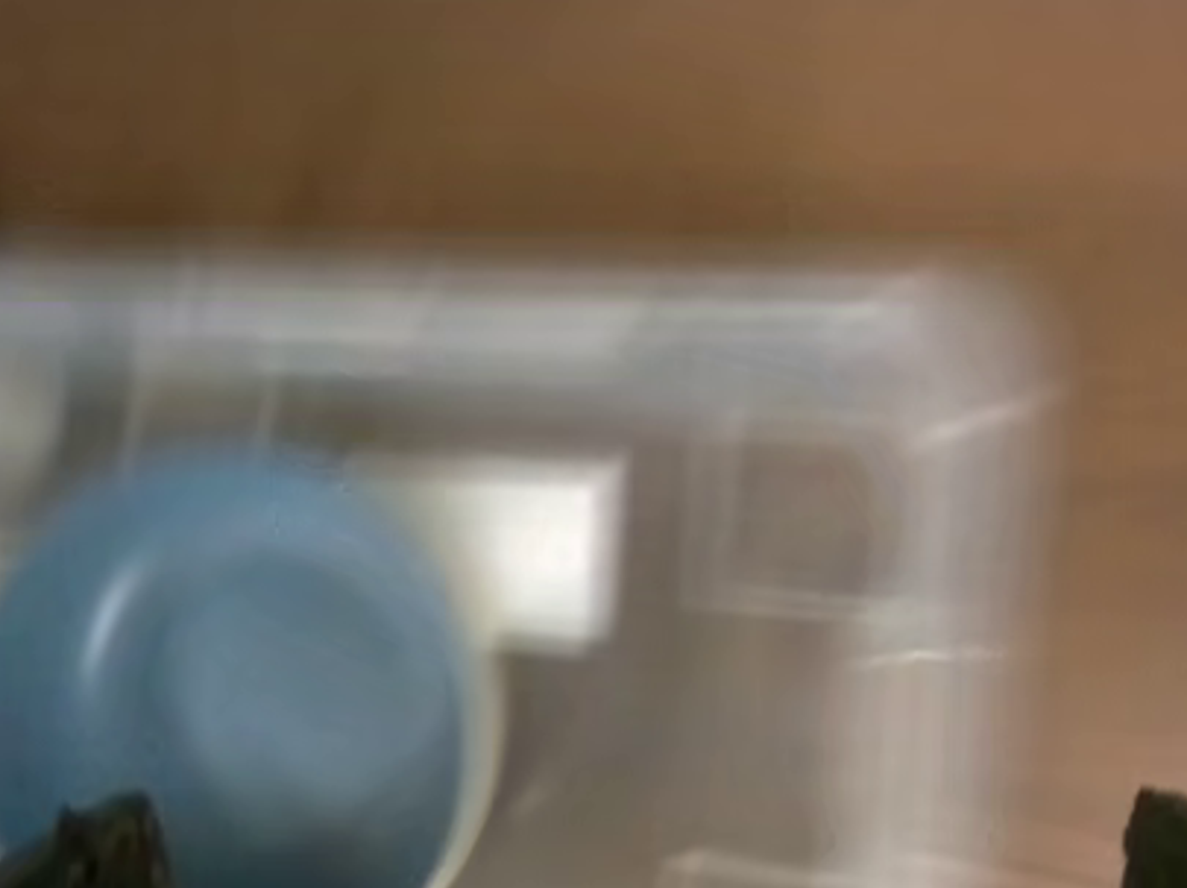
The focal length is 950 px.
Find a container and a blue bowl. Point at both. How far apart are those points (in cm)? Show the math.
Container: pixel (722, 877), depth ≈ 36.5 cm
Blue bowl: pixel (218, 660), depth ≈ 39.6 cm
Offset across the image ≈ 22.2 cm
Depth offset = 39.6 − 36.5 = 3.1 cm
Distance = √(offset across the image² + depth offset²) = √(22.2² + 3.1²) = 22.4 cm
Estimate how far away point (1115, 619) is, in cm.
33.2
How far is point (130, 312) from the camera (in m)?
0.452
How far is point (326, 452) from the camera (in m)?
0.419
